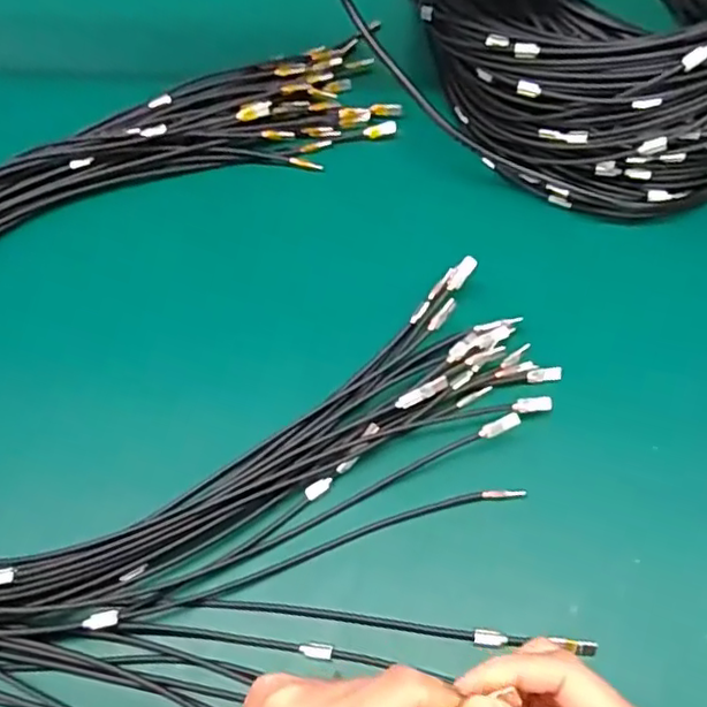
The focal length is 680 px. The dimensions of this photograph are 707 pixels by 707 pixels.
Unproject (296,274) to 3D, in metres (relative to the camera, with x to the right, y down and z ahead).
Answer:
(-0.050, -0.069, 0.621)

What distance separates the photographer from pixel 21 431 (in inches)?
20.16

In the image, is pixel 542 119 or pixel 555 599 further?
pixel 542 119

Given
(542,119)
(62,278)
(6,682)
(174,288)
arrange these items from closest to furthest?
(6,682) → (542,119) → (62,278) → (174,288)

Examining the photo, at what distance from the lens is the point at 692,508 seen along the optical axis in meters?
0.389

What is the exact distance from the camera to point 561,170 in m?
0.495

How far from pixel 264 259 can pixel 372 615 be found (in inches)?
13.35

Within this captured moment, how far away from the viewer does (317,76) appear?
1.881 ft

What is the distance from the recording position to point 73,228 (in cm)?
52.9

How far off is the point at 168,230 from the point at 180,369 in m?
0.117

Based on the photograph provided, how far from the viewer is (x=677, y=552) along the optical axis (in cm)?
37.5

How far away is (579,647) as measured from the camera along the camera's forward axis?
34.5 cm

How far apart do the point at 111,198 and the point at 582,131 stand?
1.140 ft

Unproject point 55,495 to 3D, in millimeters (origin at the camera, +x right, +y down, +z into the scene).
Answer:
(-227, 110, 524)

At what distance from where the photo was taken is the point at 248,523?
15.47 inches

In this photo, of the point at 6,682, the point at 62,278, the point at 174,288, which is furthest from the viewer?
the point at 174,288

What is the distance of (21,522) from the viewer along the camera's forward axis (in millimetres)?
502

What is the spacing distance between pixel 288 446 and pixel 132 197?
0.254 meters

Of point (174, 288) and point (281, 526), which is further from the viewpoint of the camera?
point (174, 288)

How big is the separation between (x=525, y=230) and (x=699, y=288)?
130mm

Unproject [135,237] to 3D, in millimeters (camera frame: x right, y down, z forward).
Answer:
(-173, -91, 555)

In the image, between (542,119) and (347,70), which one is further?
(347,70)

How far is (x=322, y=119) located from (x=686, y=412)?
13.70 inches
